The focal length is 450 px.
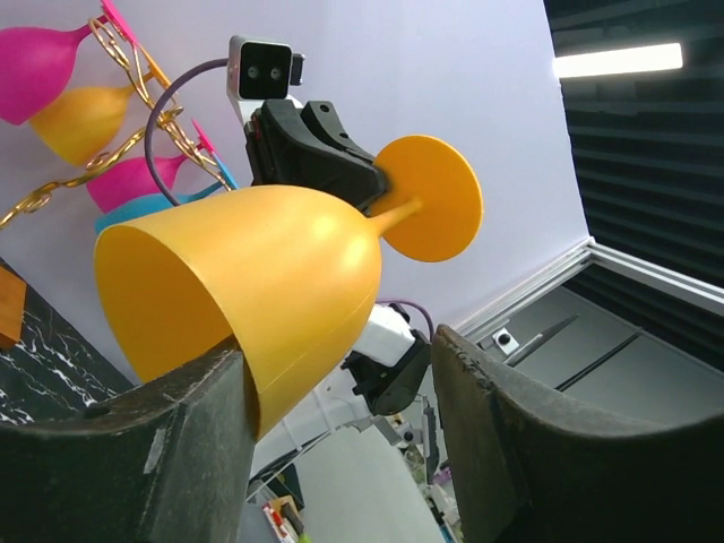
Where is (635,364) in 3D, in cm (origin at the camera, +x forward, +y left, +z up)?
(368.9, -236.5, -75.9)

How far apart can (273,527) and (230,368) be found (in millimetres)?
959

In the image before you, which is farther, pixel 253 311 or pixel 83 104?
pixel 83 104

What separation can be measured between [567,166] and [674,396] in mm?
3438

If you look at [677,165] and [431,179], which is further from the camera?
[677,165]

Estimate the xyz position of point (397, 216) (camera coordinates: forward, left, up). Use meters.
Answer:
(0.232, -0.023, 0.030)

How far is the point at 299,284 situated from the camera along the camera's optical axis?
0.131 metres

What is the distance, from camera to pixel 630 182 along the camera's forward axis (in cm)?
324.6

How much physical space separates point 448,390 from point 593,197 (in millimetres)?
4100

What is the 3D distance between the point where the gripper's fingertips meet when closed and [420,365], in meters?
0.429

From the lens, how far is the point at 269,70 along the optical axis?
32.9cm

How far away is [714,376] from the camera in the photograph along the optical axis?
11.159ft

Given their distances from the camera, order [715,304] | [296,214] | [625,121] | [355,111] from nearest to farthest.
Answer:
[296,214] < [355,111] < [715,304] < [625,121]

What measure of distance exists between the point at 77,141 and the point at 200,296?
1.638 feet

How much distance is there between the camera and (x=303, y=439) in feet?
1.854

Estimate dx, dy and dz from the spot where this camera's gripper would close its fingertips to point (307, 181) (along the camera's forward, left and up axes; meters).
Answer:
(0.149, 0.030, 0.081)

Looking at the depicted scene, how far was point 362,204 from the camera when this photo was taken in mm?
263

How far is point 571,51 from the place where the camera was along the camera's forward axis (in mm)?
2943

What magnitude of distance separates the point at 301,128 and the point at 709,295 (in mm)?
850

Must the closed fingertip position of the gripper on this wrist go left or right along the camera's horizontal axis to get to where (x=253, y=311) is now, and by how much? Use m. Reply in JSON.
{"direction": "left", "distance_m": 0.024}

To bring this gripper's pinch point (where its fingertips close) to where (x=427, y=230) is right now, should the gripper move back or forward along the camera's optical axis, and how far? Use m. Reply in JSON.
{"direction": "forward", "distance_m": 0.117}

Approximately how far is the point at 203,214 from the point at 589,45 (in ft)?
11.325

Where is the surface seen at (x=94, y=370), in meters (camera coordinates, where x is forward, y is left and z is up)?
(0.678, 0.400, -0.148)

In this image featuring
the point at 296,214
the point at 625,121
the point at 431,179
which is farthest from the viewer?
the point at 625,121

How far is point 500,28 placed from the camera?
73.1 centimetres

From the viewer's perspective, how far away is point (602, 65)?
2651mm

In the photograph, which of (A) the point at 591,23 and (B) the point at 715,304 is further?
(A) the point at 591,23
